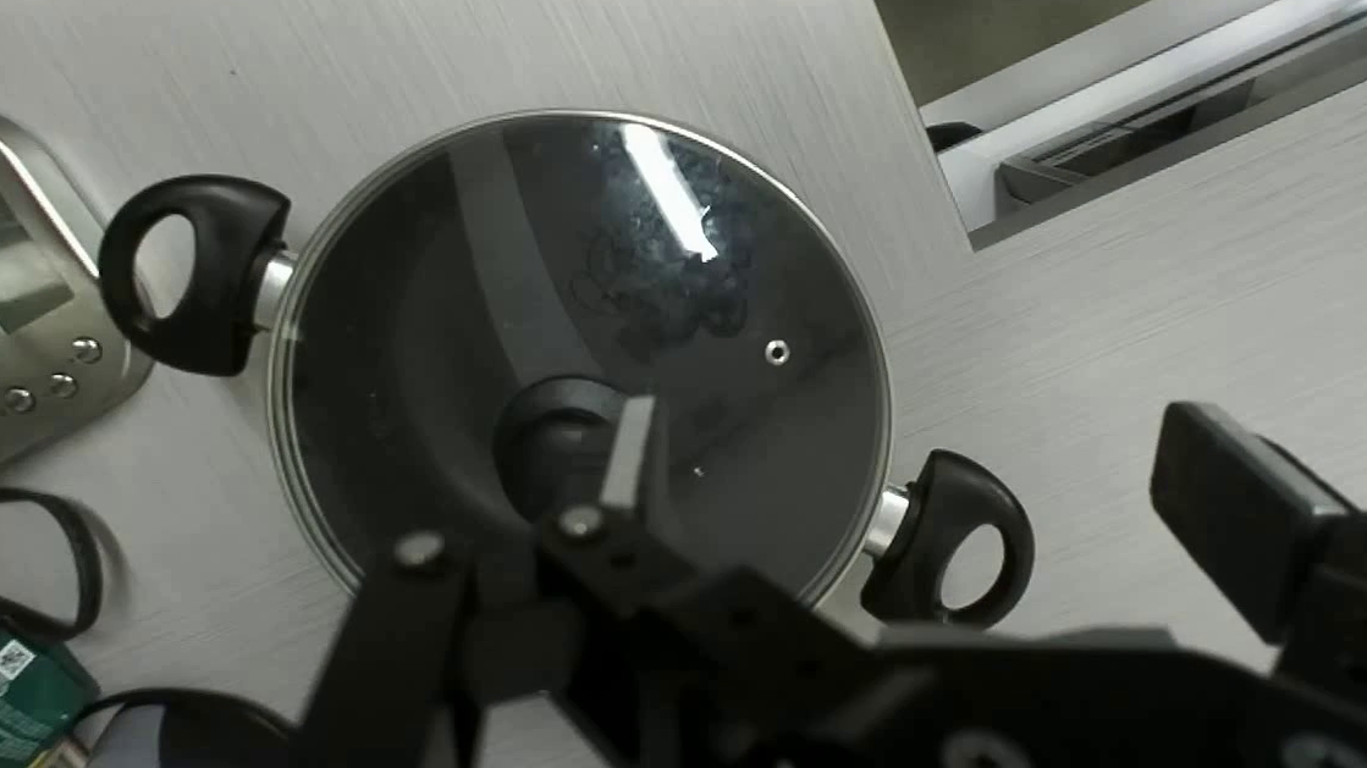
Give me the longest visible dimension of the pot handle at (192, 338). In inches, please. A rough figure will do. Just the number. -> 3
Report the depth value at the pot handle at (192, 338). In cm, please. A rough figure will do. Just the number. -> 36
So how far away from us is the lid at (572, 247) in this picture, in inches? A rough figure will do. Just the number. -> 13
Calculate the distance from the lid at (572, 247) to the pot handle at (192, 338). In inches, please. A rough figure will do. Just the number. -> 6
